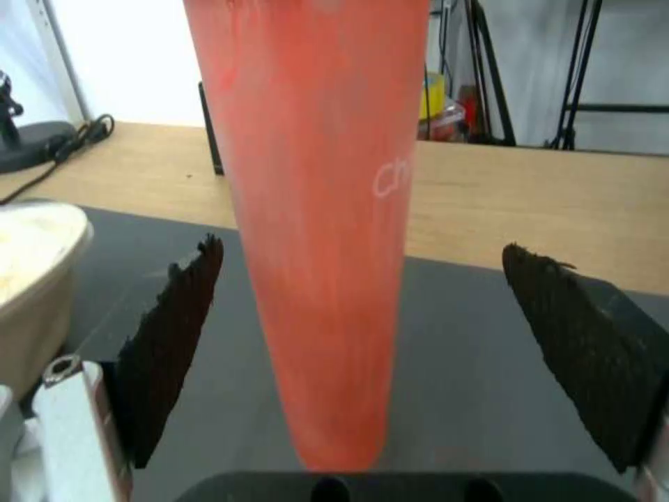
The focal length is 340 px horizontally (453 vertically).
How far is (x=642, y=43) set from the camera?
188.7 centimetres

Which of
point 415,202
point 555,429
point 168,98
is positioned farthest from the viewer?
point 168,98

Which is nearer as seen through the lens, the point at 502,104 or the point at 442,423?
the point at 442,423

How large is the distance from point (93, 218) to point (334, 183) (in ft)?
1.387

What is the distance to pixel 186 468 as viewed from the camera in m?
0.184

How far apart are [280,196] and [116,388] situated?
0.051 m

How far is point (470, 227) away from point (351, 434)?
0.230 meters

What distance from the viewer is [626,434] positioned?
0.077m

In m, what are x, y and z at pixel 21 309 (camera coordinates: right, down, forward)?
(-0.176, 0.025, 0.188)

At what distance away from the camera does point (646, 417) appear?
72mm

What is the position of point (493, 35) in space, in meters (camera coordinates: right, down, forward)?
(1.055, -1.071, 2.249)

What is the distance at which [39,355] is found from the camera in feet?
0.730

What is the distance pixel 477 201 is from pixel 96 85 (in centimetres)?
78.4

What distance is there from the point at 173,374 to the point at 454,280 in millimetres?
231

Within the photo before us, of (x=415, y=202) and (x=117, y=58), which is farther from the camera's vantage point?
(x=117, y=58)

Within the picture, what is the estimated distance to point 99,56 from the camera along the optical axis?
0.684m

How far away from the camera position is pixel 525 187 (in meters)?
0.376

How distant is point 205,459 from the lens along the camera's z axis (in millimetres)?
186

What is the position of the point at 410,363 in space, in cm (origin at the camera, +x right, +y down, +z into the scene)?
(4.9, 5.6, 22.1)

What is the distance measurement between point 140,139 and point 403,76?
65.3 centimetres

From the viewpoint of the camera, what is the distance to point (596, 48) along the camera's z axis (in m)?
1.971

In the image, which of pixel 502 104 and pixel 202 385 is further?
pixel 502 104

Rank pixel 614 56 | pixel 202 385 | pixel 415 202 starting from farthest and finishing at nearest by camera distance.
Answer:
pixel 614 56 > pixel 415 202 > pixel 202 385
